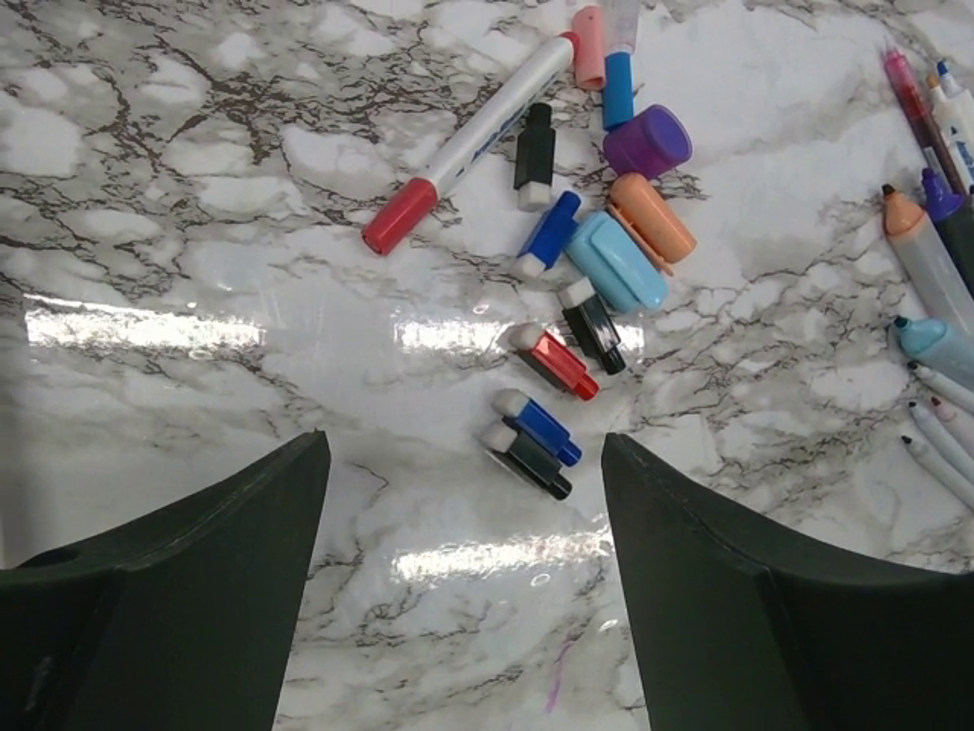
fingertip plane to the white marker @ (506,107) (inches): 5.6
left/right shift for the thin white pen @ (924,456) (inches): 9.8 right
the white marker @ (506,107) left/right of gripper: right
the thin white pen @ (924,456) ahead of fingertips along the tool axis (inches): 3.7
